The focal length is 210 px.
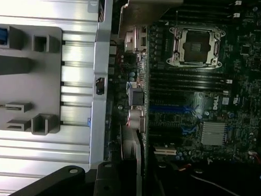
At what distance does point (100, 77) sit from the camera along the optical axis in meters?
0.232

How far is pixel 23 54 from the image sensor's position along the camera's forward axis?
0.381 metres

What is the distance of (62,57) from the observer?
0.390 m

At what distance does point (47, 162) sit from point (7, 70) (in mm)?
212

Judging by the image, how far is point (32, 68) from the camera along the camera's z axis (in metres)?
0.386

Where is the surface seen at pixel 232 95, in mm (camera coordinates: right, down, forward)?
(191, -6, 396)

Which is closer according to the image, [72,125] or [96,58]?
[96,58]

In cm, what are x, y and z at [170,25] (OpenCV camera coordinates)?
(7.2, -12.9, 36.9)

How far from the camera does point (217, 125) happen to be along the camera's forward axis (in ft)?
1.307

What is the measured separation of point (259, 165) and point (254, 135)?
59 mm

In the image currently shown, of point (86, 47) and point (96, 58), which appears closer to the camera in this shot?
point (96, 58)

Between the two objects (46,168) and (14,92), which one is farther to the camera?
(46,168)

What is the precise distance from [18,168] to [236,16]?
513 millimetres

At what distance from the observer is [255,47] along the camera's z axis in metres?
0.384

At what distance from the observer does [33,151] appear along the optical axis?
1.369 ft

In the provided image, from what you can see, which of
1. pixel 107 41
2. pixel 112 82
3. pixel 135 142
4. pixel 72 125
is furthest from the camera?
pixel 72 125

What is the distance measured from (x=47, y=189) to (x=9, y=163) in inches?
16.25

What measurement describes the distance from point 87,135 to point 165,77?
0.191 meters

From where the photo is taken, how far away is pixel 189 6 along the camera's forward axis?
1.196 feet

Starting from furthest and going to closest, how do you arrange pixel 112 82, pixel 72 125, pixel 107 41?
pixel 72 125
pixel 112 82
pixel 107 41

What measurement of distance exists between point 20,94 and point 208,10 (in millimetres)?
386

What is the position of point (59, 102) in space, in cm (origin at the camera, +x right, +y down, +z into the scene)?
(-14.0, 1.0, 39.9)

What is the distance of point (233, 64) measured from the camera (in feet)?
1.270
